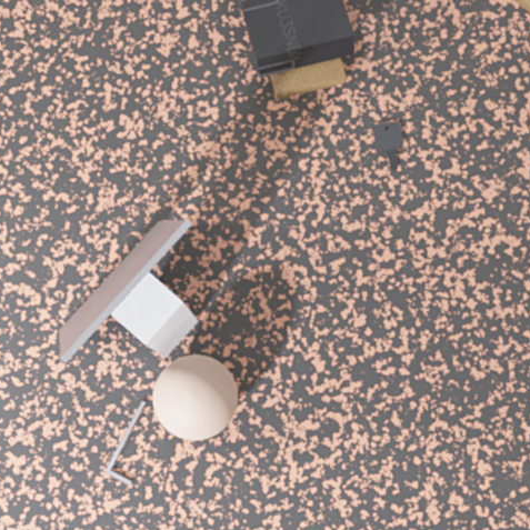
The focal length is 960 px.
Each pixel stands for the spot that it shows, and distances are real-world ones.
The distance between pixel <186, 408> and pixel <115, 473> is 0.10 m.
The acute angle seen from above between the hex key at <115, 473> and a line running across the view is 63 deg.
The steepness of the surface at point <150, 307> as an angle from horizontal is 0 deg.
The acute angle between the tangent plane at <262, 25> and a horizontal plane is 12 deg.
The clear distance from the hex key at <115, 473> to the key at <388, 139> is 0.29 m.
